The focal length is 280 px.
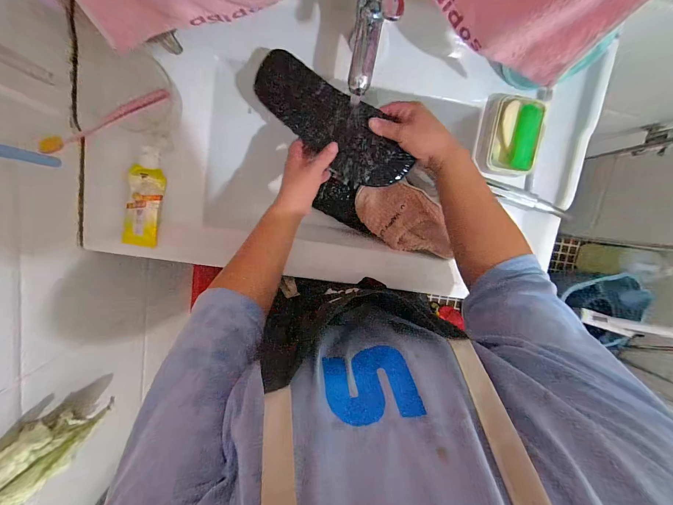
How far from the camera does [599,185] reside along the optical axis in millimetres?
1145

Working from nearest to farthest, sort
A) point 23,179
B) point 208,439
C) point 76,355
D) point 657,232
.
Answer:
point 208,439, point 23,179, point 76,355, point 657,232

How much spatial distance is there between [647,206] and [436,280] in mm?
1080

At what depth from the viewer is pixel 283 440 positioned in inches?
7.50

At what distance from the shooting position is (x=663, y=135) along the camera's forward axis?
0.732m

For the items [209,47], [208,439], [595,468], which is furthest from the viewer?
[209,47]

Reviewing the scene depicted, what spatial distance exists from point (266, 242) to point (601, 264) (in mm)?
1532

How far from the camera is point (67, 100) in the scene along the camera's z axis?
40.5 cm

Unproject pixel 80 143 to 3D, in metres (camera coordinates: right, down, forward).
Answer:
(-0.394, -0.167, 0.436)

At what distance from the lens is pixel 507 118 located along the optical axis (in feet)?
1.554

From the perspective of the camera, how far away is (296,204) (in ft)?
1.315

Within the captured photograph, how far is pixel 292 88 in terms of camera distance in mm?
423

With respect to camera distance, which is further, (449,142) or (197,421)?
(449,142)

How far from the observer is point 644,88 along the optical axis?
749 millimetres

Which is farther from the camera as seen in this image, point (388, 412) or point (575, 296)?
point (575, 296)

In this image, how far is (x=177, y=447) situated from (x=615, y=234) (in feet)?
5.240

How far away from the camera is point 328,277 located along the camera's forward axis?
0.599 metres

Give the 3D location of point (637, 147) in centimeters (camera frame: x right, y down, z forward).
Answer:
(84.6, -29.4, 79.6)

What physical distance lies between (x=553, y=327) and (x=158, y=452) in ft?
1.163

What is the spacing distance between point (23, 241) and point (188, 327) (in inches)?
11.38

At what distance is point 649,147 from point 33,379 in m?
1.425

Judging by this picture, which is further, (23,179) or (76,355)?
(76,355)

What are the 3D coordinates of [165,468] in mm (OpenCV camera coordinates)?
(-121, 153, 200)
